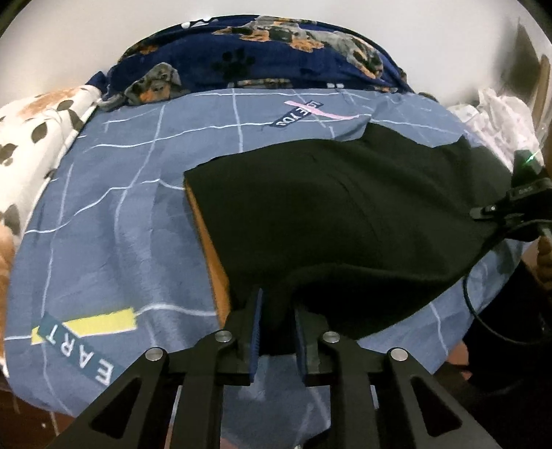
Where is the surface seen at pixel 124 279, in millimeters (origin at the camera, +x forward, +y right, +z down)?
(138, -115, 40)

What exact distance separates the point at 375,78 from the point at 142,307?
2.124ft

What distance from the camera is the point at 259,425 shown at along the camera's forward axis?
0.09 m

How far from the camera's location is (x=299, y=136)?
0.917ft

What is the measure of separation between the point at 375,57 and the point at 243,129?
0.45 meters

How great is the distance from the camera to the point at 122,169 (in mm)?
217

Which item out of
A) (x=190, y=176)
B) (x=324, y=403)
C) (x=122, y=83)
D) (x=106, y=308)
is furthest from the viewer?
(x=122, y=83)

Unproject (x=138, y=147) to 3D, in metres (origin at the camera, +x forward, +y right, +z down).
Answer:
(0.246, -0.182, -0.104)

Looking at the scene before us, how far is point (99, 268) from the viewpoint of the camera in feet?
0.47

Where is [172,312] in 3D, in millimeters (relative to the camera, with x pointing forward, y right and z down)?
(123, -65, 54)

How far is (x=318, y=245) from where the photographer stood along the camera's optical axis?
147mm

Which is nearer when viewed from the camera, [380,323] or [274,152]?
[380,323]

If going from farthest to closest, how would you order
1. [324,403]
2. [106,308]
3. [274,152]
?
1. [274,152]
2. [106,308]
3. [324,403]

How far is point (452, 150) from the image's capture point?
28.7cm

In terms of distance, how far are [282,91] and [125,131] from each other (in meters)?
0.30

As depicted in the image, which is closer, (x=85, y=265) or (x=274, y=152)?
(x=85, y=265)

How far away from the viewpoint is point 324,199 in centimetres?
16.7

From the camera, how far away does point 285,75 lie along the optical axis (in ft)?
1.27

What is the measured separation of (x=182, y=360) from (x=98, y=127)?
44.0 centimetres

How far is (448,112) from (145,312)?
99.3cm

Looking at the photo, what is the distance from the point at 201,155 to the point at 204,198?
9.5cm

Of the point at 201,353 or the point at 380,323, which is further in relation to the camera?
the point at 380,323

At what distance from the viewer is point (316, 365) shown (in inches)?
2.56
